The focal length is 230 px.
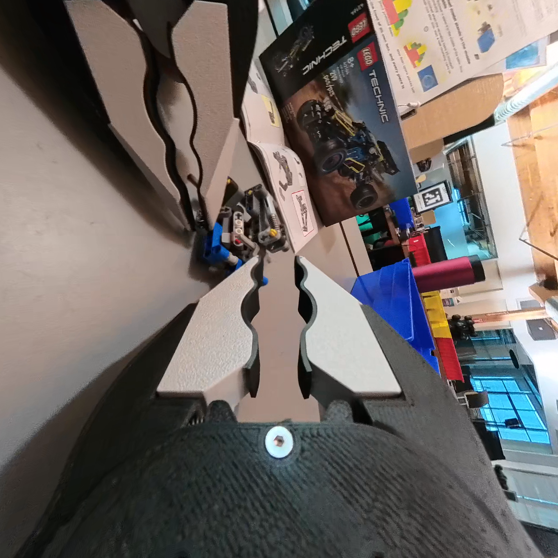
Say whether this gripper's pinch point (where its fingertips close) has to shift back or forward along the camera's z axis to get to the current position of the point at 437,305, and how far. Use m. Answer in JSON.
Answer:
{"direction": "forward", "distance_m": 1.516}

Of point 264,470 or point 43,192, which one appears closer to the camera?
point 264,470

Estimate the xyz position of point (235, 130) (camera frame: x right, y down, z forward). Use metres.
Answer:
(-0.023, -0.079, 0.125)

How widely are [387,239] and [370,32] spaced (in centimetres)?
235.5

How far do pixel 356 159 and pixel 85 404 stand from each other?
1.229 feet

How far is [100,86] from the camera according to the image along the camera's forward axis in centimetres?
10.6

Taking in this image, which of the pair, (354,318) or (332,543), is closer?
(332,543)

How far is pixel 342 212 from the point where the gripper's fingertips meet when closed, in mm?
261

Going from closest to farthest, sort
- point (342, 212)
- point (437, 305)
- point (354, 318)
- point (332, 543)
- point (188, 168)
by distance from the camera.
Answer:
point (332, 543)
point (354, 318)
point (188, 168)
point (342, 212)
point (437, 305)

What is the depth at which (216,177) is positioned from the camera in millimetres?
133

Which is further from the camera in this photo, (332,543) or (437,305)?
(437,305)

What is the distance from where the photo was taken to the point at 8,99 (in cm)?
10.1

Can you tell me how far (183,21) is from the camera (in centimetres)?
10.0

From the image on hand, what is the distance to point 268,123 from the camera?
0.293 m

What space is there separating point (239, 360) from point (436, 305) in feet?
6.468

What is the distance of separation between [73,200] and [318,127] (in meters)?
0.321

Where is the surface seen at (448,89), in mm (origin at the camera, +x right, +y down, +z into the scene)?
(271, -302, 374)

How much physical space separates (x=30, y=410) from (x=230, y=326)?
8.0 cm

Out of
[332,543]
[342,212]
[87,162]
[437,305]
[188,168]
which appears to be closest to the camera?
[332,543]

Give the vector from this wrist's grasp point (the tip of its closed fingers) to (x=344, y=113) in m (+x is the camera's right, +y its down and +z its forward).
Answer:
(0.088, -0.206, 0.159)

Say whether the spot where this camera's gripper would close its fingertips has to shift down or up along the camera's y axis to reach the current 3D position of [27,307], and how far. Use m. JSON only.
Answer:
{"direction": "down", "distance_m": 0.025}

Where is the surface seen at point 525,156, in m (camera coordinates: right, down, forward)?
(5.107, -2.543, 4.848)

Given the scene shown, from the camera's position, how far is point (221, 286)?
104mm

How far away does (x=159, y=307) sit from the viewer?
0.443ft

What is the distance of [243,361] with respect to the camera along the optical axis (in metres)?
0.071

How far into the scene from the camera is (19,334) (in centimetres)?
8.8

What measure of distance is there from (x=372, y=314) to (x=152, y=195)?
14.5cm
